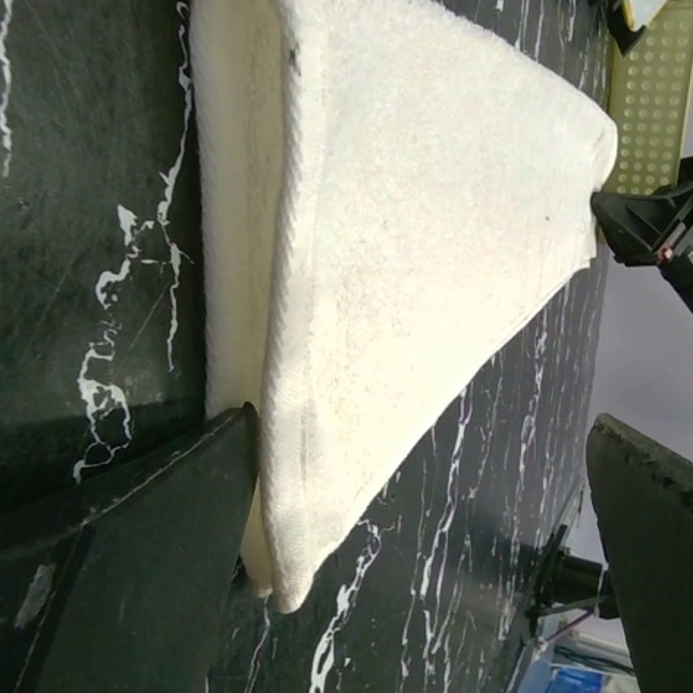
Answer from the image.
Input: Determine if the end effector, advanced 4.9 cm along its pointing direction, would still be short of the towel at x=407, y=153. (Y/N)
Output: Y.
